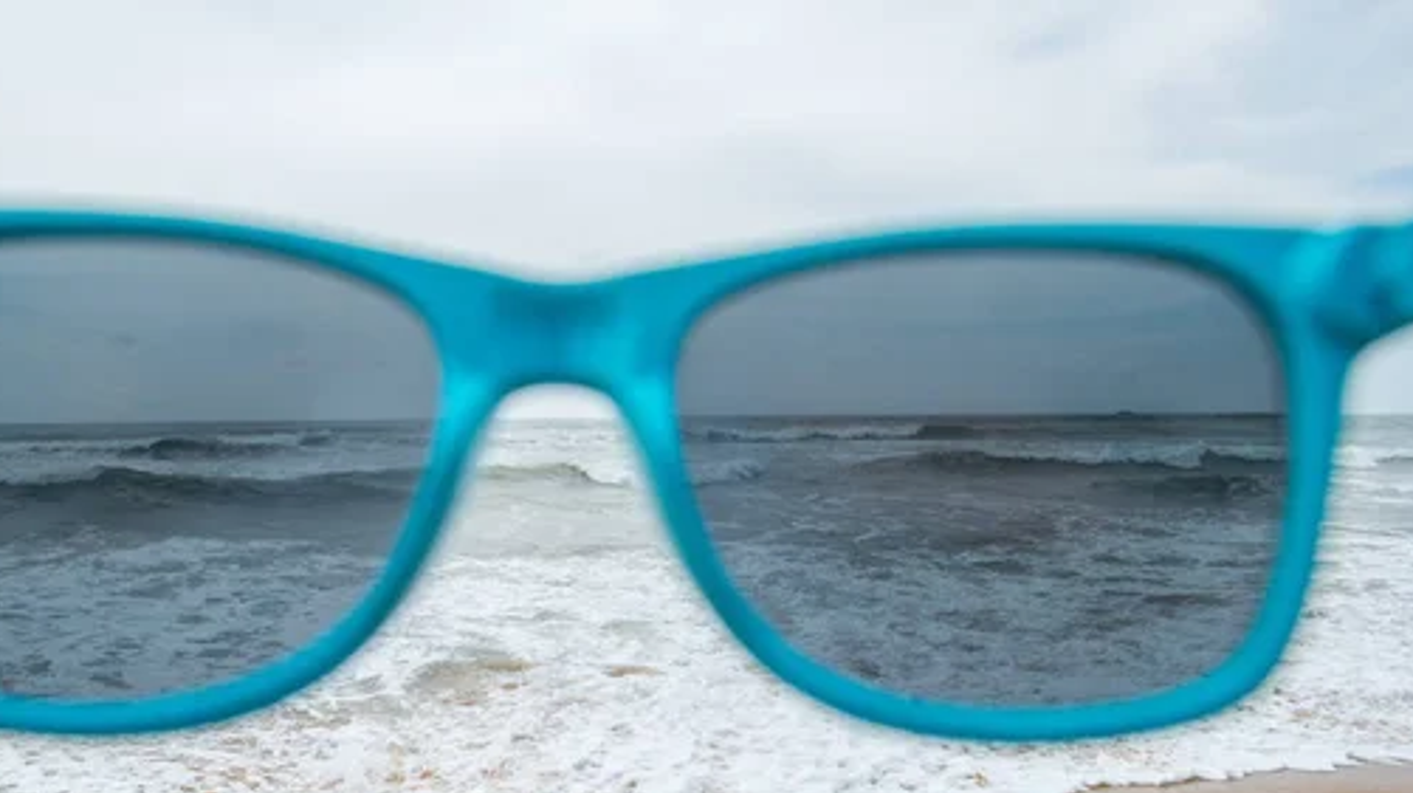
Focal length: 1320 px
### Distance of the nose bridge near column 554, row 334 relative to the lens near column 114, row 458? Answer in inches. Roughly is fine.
2 inches

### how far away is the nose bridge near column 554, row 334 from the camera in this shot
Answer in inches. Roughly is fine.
4 inches

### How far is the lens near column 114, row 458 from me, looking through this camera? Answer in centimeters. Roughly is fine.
12 centimeters

